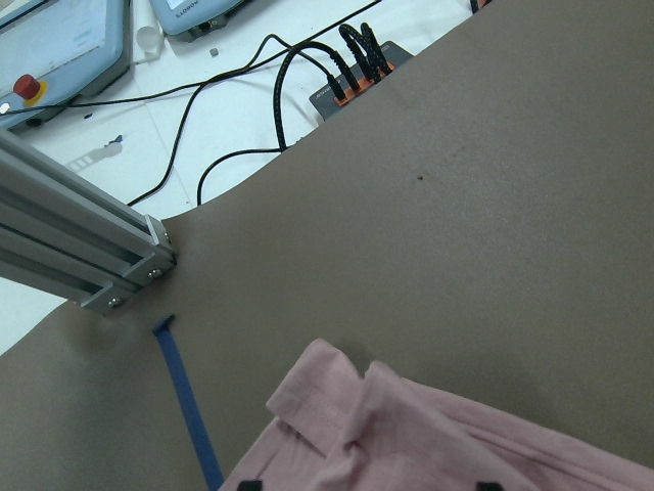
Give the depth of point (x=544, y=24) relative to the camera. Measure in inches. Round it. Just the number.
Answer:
11
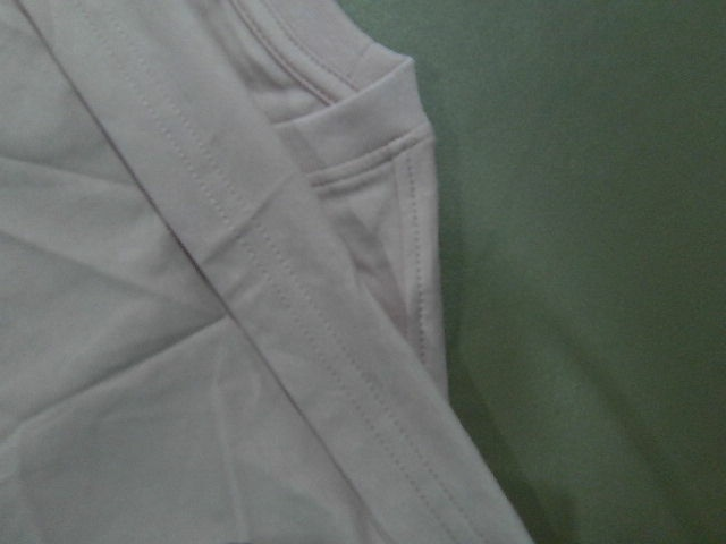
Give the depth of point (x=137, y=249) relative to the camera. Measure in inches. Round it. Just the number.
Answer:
6
